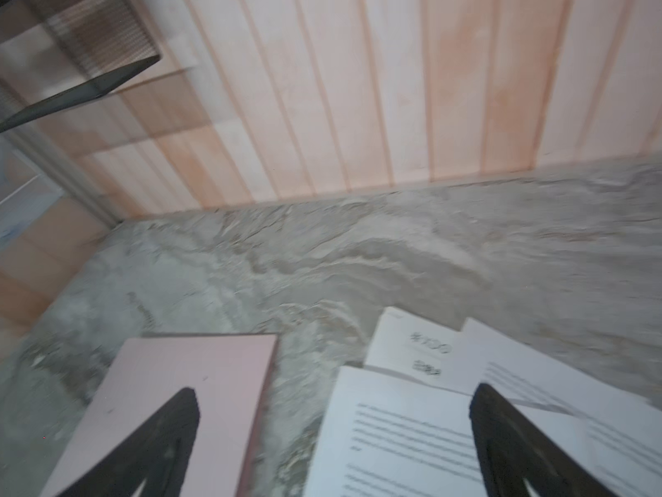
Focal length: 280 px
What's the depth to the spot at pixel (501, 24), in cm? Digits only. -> 30.2
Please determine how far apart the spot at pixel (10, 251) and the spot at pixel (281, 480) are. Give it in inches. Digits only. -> 27.6
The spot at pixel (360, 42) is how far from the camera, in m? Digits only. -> 0.343
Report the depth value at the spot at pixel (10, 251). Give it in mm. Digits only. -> 552
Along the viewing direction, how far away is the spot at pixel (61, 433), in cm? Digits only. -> 35.5
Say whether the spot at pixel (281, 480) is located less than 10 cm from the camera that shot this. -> No.
